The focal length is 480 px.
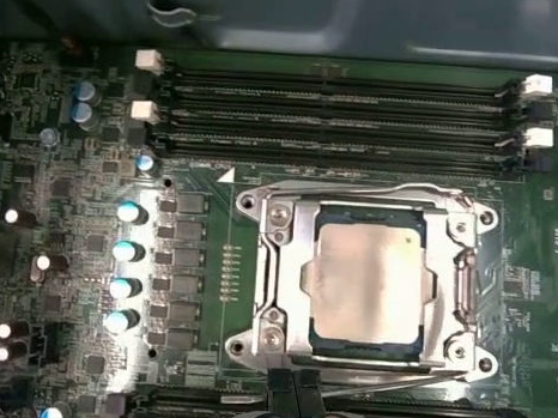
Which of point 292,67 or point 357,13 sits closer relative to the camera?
point 357,13

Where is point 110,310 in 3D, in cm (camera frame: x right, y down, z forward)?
(-6.4, 3.9, 17.9)

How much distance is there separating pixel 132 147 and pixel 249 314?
0.08 metres

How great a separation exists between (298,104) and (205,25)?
0.05 m

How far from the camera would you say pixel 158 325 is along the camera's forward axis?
0.18 meters

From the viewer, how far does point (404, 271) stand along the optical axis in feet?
0.58

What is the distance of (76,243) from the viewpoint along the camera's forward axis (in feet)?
0.60

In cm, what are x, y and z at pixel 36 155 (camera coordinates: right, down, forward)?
(-9.7, -2.2, 18.6)

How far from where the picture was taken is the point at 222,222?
0.19m

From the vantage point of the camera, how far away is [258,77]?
0.19 metres

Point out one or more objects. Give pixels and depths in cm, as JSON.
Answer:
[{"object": "green motherboard", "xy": [206, 250], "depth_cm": 18.4}, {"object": "cpu cover", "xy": [284, 273], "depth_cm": 17.8}]

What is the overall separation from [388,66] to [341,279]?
0.289 feet

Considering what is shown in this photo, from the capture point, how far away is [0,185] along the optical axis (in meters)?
0.18

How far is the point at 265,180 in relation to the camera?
0.19m

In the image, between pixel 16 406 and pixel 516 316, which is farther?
pixel 516 316

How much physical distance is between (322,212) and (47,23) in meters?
0.12

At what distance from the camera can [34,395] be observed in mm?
175
